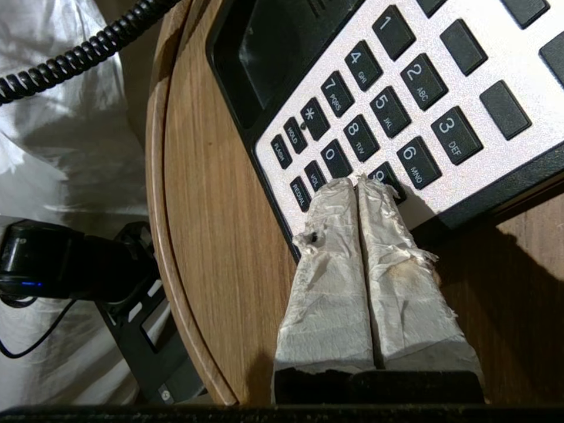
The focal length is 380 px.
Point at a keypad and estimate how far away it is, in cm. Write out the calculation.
Location: (390, 111)
Endpoints: (379, 93), (401, 131)
Size in pixels = sqrt((401 - 379)^2 + (131 - 93)^2) = 44 px
True size: about 1.6 cm
Distance = focal length * true size / size in pixels = 380 * 1.6 / 44 = 13.8 cm
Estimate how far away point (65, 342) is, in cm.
69.3
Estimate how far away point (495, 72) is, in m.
0.103
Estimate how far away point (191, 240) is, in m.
0.296
